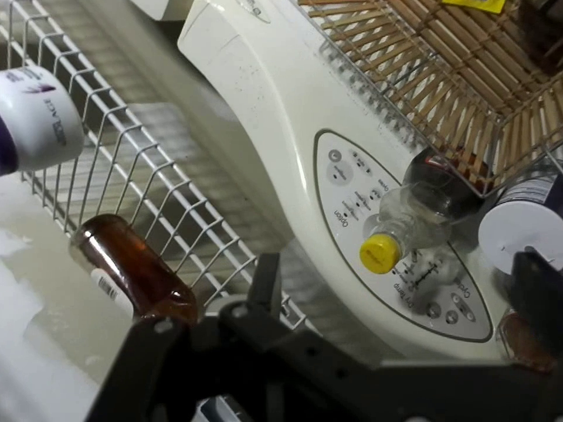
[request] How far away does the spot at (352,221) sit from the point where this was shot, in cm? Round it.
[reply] roughly 56 cm
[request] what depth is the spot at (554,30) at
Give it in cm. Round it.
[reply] roughly 41 cm
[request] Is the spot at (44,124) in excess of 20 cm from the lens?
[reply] yes
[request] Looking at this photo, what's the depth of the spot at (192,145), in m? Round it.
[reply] roughly 0.88 m
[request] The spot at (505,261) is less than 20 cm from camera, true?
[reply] no
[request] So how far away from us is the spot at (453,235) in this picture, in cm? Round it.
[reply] roughly 57 cm
